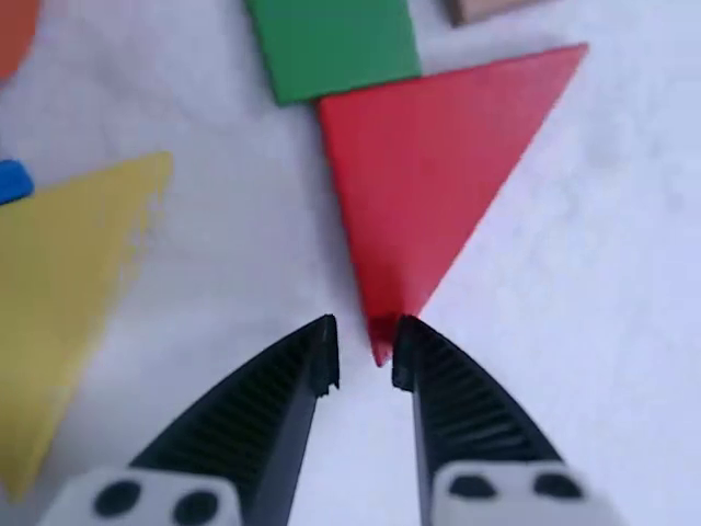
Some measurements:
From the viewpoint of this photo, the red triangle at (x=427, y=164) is 4.6in away.
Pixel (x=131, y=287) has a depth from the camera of 4.8in.
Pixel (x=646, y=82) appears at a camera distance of 5.1in.
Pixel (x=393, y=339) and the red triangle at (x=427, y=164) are 1.7in apart.
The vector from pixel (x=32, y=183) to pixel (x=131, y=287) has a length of 1.3in.
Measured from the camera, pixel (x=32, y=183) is 4.5in away.
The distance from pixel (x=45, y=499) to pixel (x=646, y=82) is 7.5in.
